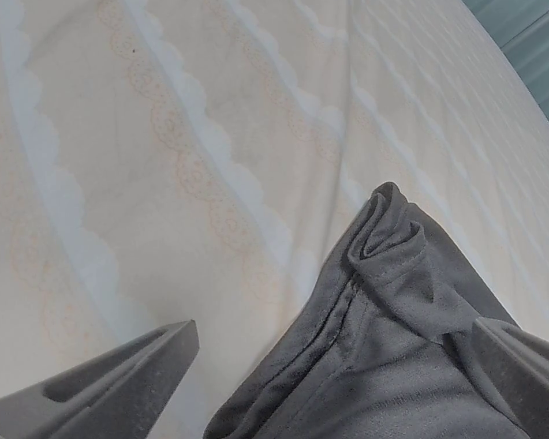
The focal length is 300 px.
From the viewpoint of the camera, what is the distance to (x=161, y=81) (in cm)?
14.9

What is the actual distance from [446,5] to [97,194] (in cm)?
92.7

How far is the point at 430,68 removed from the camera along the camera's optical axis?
1.077 ft

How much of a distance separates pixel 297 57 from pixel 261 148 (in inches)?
3.79

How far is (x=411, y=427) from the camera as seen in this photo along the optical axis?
12.7cm

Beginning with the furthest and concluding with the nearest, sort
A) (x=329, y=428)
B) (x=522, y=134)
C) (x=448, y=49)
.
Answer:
(x=522, y=134)
(x=448, y=49)
(x=329, y=428)

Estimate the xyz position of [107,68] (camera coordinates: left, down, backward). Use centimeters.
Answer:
(8.9, -7.4, -13.6)

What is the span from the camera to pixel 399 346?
14.5 cm

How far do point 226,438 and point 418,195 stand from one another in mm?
204

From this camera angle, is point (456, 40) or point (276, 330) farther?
point (456, 40)

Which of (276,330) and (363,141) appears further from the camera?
(363,141)

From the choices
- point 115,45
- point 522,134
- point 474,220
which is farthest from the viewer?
point 522,134

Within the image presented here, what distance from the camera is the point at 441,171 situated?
0.25 m

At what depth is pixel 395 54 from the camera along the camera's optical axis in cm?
29.2

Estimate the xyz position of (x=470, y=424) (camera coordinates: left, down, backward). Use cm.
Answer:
(-11.0, 12.9, -13.9)

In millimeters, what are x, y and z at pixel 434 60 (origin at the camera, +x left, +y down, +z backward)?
(-223, -226, -349)

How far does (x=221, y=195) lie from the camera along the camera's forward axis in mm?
146

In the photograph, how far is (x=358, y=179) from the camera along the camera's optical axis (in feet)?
0.64

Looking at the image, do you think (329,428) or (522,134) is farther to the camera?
(522,134)

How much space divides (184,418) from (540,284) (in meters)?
0.39

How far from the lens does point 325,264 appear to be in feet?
0.51

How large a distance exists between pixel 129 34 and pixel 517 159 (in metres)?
0.54
